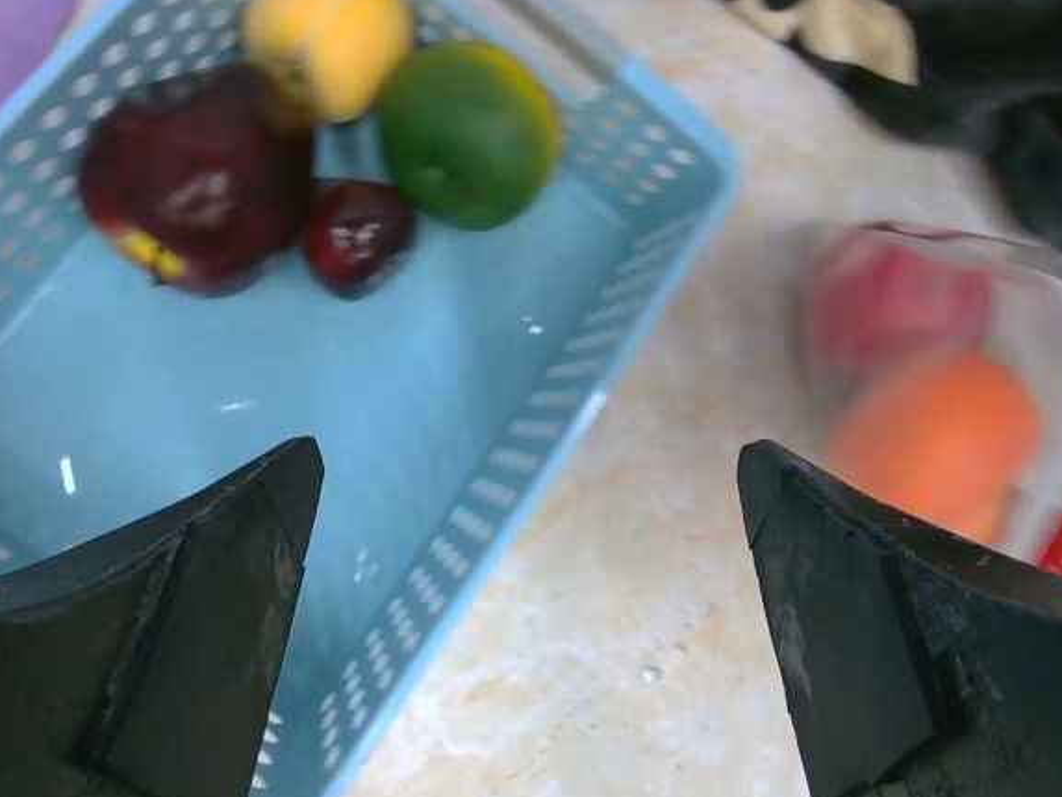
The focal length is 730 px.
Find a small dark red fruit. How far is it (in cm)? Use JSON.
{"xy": [362, 227], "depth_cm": 28.1}
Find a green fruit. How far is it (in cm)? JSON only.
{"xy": [466, 115], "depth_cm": 27.6}
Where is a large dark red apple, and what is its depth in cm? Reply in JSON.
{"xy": [193, 180], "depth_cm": 24.4}
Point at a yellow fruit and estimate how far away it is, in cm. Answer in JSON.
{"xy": [325, 23], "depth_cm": 28.0}
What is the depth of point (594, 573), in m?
0.340
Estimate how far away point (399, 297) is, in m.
0.327
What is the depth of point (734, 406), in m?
0.367
